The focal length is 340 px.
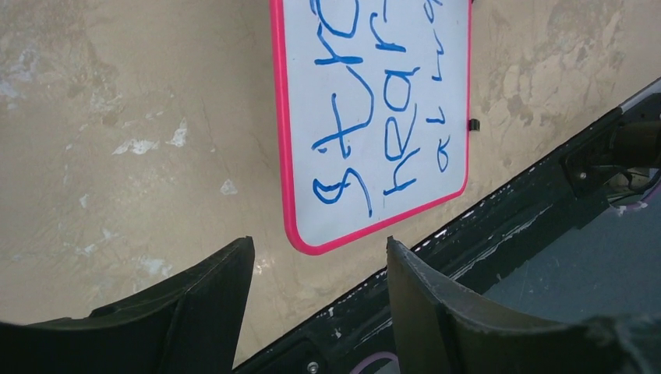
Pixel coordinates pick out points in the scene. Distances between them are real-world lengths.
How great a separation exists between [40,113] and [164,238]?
0.156 meters

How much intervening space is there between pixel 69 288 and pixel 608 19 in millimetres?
729

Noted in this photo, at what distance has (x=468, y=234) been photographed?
435 millimetres

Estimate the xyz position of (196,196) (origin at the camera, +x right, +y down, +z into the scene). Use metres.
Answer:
(-0.144, 0.007, 0.344)

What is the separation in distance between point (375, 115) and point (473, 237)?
0.878 ft

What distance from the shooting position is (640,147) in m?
0.425

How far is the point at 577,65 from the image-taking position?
1.484ft

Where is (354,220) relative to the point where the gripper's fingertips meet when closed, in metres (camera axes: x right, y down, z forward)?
(0.021, -0.002, 0.093)

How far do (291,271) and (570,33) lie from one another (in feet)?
1.566

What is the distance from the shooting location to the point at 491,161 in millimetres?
436

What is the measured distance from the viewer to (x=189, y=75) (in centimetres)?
32.8

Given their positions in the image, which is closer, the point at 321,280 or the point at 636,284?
the point at 321,280

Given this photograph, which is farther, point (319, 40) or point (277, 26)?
point (319, 40)

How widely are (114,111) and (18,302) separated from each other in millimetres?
202

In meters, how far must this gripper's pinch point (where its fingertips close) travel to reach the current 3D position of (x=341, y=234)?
0.084

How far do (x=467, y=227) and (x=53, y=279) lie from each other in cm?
45.9

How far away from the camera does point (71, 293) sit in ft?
1.066

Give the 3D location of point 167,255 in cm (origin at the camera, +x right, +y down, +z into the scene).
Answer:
(-17.4, 6.8, 34.5)

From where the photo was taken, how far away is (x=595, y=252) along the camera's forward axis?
0.497m

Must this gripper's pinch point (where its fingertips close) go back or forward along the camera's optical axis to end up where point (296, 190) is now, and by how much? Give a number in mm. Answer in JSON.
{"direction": "forward", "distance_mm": 50}

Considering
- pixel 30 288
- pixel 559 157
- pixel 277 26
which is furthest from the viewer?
pixel 559 157

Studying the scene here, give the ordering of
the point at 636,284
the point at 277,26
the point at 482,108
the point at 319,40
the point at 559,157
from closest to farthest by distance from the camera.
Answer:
the point at 277,26, the point at 319,40, the point at 482,108, the point at 559,157, the point at 636,284

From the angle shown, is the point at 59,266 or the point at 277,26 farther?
the point at 59,266

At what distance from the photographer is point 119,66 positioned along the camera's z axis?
12.24 inches

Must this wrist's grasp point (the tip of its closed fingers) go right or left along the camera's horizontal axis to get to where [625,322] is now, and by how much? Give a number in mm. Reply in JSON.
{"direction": "right", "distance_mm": 38}

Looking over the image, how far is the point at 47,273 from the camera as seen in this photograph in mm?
317

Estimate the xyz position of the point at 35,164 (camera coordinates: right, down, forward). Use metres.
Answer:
(-0.275, -0.024, 0.303)
